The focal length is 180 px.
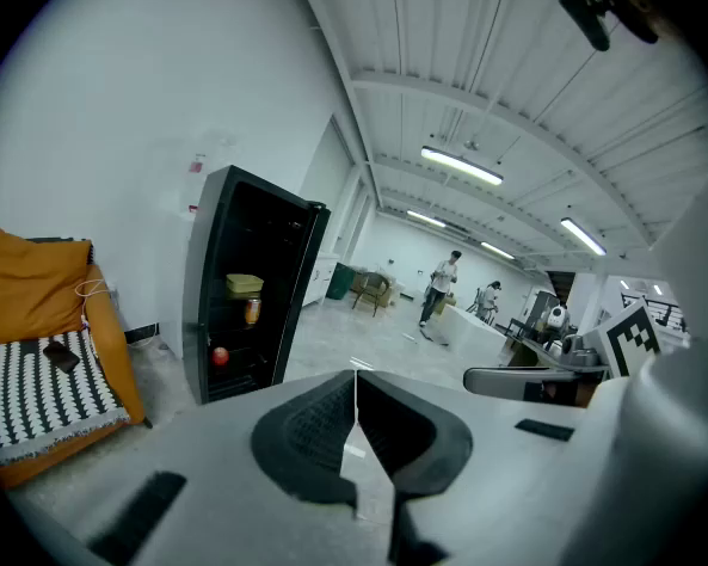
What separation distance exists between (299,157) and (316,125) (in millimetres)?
458

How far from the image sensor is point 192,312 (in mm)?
501

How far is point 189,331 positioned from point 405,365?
1864 mm

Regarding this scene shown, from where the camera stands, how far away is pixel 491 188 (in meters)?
2.663

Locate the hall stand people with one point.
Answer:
(443, 288)

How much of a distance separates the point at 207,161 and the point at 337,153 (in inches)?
100.13

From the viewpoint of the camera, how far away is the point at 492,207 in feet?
10.561

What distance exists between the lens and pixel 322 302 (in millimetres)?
2768

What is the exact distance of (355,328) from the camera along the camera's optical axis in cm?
228.0

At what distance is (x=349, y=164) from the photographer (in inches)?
126.88

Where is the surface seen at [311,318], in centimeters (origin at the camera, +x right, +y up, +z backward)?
(-51.9, -42.7, -211.7)

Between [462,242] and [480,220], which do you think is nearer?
[480,220]

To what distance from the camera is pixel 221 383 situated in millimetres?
721

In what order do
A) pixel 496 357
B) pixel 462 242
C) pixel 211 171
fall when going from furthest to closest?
pixel 462 242 → pixel 496 357 → pixel 211 171

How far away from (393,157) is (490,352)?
4.006 m

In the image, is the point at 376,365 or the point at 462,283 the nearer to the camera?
the point at 376,365

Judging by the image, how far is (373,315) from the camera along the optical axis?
9.969ft

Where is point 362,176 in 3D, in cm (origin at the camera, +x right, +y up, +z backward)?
(19.0, 241.8, -371.4)
